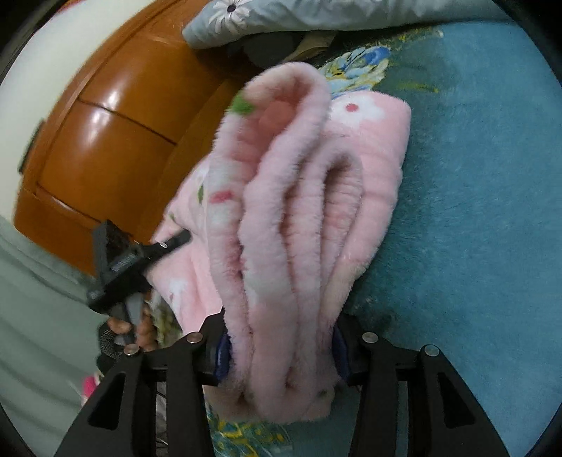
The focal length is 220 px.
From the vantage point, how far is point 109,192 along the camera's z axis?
16.80 inches

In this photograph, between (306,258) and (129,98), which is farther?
(129,98)

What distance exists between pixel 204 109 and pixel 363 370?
0.635 meters

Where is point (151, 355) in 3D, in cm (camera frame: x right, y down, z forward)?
(-5.1, 4.6, 6.6)

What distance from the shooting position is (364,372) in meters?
0.061

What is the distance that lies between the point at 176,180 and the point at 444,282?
1.936 ft

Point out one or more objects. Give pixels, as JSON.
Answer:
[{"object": "wooden headboard", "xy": [105, 123]}]

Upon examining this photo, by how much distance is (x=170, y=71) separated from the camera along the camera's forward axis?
0.394 metres

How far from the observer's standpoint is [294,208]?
0.077 meters

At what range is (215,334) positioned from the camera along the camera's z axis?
7.9cm

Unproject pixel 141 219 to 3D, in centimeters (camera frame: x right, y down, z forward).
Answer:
(-37.0, -5.7, 49.6)

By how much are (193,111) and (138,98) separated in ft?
0.545

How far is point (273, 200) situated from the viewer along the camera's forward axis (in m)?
0.068

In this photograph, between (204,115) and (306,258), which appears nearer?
(306,258)

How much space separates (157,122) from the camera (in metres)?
0.438

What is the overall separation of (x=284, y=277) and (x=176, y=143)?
565mm

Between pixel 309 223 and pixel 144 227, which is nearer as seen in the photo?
pixel 309 223

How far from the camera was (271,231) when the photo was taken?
0.070 meters
